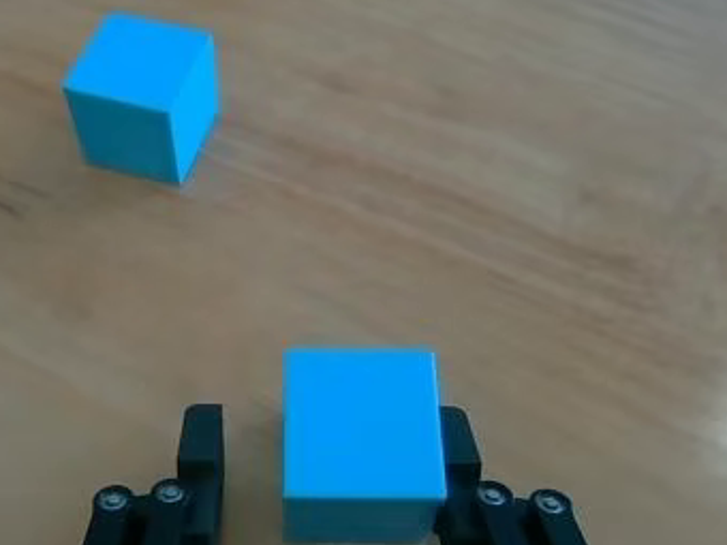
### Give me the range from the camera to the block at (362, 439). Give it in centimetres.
roughly 15.3 centimetres

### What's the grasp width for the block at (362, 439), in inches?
roughly 1.1 inches

